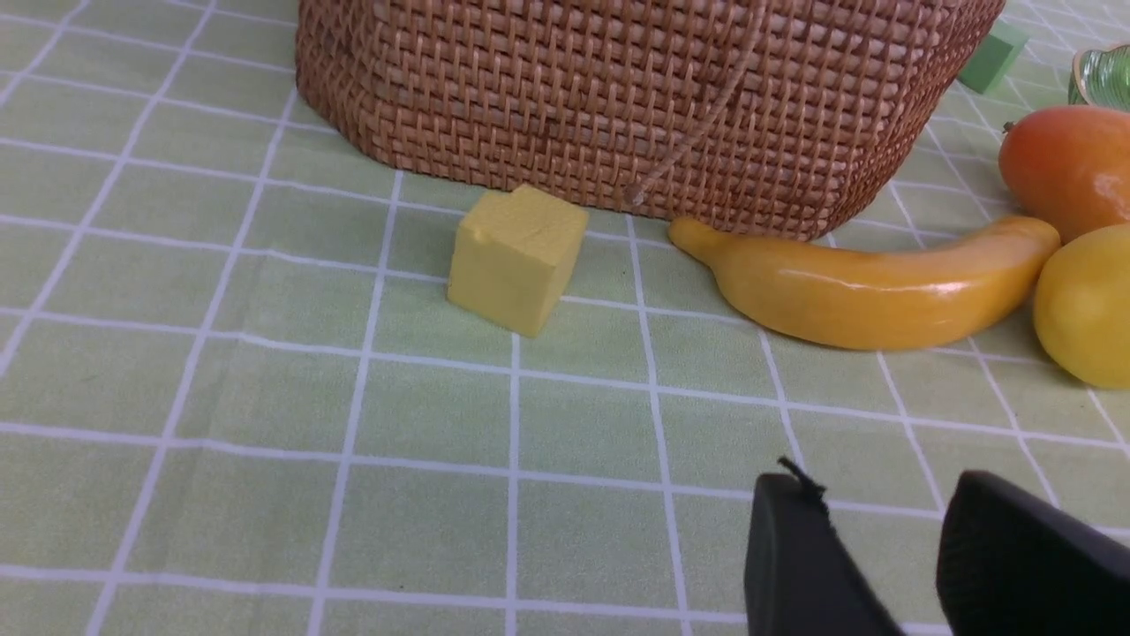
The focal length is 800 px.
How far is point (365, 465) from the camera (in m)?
0.221
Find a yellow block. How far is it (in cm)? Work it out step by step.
Pixel: (517, 258)
Edge pixels: (486, 319), (540, 191)
Apparent size = √((540 − 486)² + (319 − 191)²) = 139 px
Actual size ≈ 4.7 cm
Distance from the camera = focal length × actual size ÷ apparent size = 800 × 4.7 ÷ 139 = 27.1 cm
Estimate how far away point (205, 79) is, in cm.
32.4
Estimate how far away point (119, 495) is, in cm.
19.6
